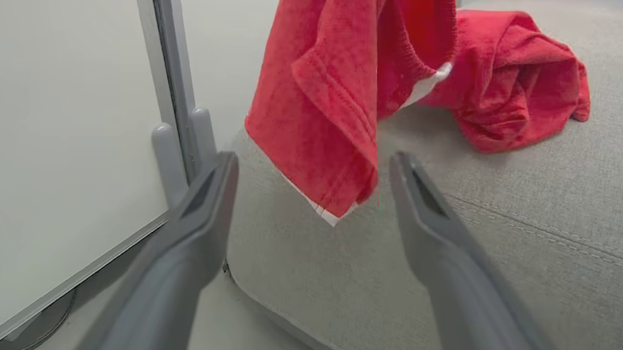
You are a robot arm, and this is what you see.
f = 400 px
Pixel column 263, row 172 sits 16.2 in from the camera.
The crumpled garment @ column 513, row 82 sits 12.0 in from the camera.
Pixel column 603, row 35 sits 22.3 in from the camera.
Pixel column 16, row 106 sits 18.3 in from the camera.
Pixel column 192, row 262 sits 3.1 in from the camera.
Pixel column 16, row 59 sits 17.6 in from the camera.
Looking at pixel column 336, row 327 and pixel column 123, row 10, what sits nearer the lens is pixel column 336, row 327.
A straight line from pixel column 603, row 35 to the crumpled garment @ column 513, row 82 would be 16.3 in long.
